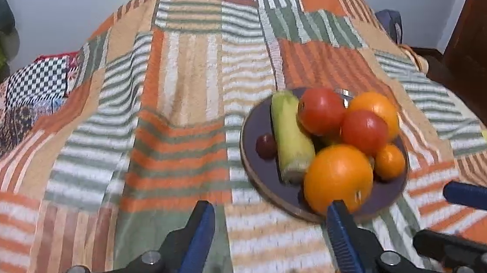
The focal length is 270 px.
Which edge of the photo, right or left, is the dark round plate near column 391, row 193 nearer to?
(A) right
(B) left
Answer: (A) right
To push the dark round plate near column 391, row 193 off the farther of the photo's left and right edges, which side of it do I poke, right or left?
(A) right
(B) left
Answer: (A) right
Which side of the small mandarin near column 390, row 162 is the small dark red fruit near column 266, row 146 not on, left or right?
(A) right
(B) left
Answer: (A) right
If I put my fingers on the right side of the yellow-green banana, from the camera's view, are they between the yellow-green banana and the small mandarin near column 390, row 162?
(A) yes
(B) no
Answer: (A) yes
